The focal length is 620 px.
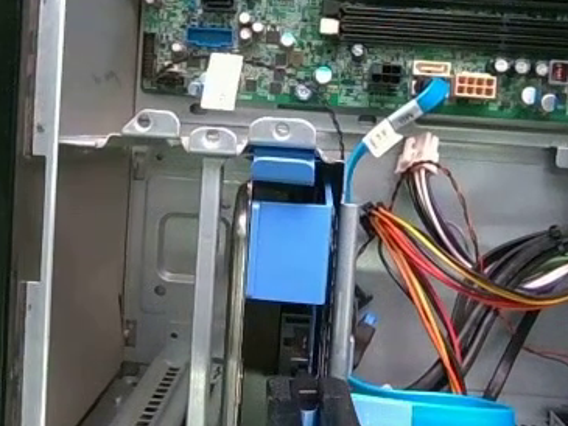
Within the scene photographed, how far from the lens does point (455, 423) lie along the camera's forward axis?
0.165m

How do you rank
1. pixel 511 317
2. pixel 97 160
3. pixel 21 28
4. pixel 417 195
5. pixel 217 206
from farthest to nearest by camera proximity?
pixel 511 317 > pixel 417 195 > pixel 97 160 > pixel 217 206 > pixel 21 28

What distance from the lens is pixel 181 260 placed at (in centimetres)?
32.4

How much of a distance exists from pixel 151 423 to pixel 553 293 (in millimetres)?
170

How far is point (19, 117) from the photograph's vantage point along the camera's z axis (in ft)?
0.477

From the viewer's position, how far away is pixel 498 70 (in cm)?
28.3

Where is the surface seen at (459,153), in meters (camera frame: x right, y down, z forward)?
(0.088, -0.030, 0.307)

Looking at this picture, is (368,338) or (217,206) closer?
(217,206)

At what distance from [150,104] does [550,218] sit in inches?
8.22

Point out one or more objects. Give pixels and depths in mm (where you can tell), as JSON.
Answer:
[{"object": "flat blue data cable", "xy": [431, 411]}, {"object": "disk", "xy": [285, 247], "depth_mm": 162}]

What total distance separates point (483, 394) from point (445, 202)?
0.312 feet

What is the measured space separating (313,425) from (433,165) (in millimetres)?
174

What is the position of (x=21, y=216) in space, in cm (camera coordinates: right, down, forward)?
(-6.5, 0.1, 15.1)

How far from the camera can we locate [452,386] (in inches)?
10.09

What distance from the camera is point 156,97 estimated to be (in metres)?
0.303

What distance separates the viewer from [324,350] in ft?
0.579

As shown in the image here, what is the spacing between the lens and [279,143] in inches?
6.20

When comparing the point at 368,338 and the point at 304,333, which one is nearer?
the point at 304,333
